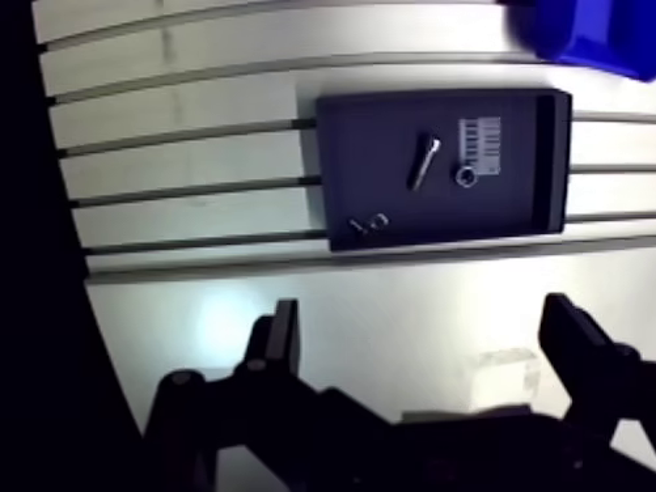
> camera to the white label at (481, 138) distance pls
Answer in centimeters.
40.0 cm
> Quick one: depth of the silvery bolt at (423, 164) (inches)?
15.9 in
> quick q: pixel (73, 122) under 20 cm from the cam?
no
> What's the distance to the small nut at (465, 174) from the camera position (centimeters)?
41.3 cm
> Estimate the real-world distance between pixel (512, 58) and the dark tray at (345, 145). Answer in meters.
0.162 m
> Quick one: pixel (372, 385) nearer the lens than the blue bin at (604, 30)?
no
